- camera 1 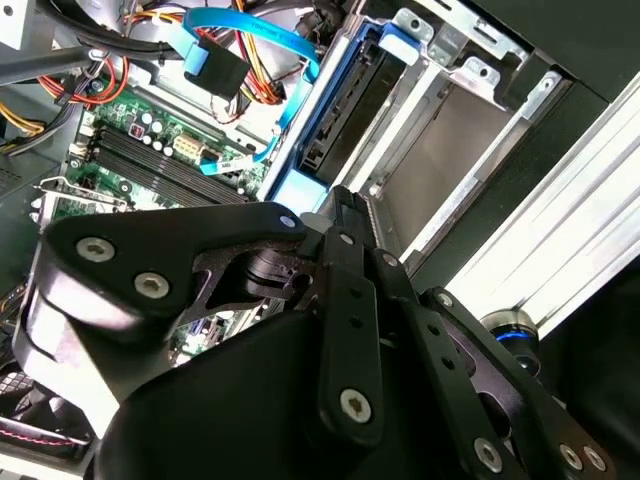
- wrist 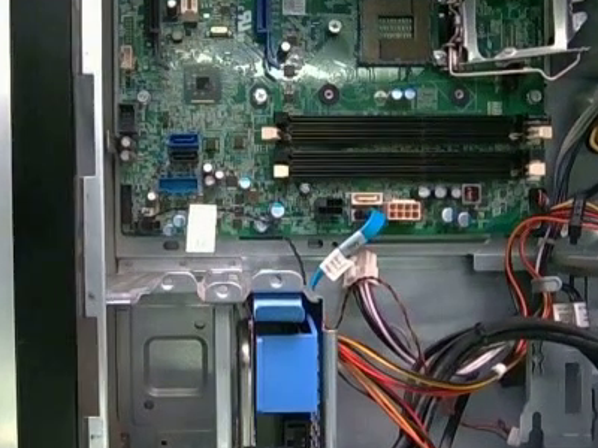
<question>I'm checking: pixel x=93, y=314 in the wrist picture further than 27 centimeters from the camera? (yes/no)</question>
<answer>no</answer>
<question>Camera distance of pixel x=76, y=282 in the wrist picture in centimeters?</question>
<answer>17.5</answer>
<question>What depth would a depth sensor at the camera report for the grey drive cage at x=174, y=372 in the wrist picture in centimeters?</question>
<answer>34.7</answer>
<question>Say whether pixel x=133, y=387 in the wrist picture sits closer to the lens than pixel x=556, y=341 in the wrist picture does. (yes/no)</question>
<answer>no</answer>
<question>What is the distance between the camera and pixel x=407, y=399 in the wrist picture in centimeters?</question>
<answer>30.7</answer>
